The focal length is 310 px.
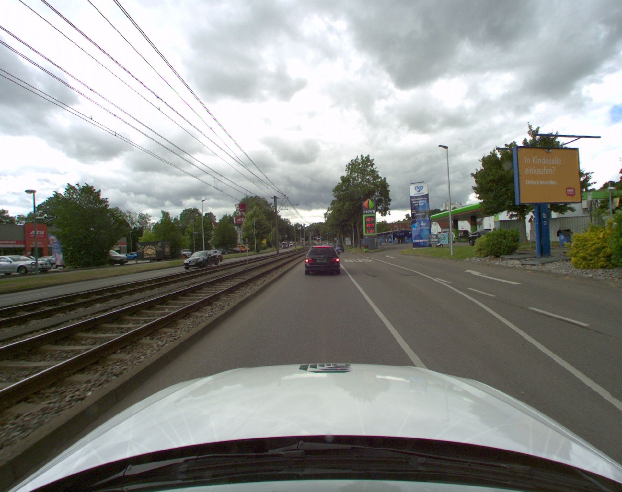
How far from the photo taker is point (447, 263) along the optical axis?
63.1 feet

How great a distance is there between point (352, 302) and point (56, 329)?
6.32m

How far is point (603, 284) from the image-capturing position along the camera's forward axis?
8.76m

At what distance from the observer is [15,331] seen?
6.08 m

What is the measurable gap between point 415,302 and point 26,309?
10.4 meters

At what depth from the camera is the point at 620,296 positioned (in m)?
7.25

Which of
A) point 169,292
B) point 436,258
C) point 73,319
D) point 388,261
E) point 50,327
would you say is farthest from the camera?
point 388,261

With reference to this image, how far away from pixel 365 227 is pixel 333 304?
41.5 metres

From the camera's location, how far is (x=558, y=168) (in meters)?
14.6

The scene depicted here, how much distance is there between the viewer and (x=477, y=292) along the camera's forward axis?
907 cm

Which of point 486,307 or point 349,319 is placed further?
point 486,307

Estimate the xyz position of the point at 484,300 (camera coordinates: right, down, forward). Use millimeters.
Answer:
(4466, 1370, 7937)

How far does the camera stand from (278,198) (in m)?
38.5

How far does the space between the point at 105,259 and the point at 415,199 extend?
33456mm

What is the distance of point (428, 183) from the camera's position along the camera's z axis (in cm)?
3519

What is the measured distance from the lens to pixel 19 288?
55.7 feet

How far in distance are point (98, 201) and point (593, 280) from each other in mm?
36070

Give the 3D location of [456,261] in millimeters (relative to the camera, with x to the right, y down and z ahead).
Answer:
(9436, 976, 19995)

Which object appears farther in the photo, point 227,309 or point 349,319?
point 227,309

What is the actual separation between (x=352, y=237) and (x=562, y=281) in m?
59.4

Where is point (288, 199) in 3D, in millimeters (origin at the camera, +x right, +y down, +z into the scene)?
(-2681, -5604, 38583)

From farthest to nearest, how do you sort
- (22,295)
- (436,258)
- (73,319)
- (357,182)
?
(357,182) → (436,258) → (22,295) → (73,319)
